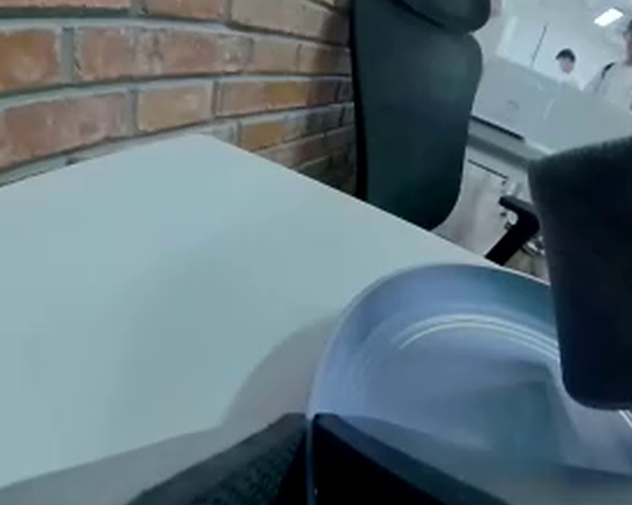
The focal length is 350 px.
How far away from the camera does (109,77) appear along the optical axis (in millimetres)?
270

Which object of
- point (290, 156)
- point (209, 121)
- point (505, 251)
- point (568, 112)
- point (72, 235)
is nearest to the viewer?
point (72, 235)

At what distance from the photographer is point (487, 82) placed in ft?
3.99

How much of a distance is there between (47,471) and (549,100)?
159.4 cm

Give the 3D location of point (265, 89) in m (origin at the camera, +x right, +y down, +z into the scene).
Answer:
(-0.073, -0.237, 0.477)

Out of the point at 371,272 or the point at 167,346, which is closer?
the point at 167,346

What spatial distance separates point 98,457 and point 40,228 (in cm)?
16.9

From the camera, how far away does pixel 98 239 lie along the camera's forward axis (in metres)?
0.21

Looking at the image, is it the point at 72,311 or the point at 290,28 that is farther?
the point at 290,28

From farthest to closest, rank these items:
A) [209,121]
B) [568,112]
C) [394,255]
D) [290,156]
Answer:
[568,112]
[290,156]
[209,121]
[394,255]

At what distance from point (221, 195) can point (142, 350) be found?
167 mm

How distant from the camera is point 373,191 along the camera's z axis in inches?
26.66

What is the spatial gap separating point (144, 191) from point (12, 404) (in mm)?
196

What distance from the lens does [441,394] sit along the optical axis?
16.3cm

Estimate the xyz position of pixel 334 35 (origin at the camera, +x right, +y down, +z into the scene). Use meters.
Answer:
(0.035, -0.389, 0.570)

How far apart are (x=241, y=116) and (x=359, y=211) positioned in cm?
24.2

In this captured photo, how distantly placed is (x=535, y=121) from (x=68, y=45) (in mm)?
1464

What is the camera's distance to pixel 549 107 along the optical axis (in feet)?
3.78

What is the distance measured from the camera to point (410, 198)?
0.77 meters

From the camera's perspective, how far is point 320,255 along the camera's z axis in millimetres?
263

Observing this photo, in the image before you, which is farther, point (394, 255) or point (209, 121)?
point (209, 121)

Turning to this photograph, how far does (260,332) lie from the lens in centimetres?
19.2

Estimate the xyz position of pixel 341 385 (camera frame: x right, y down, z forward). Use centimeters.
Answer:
(1.1, 5.8, 14.8)
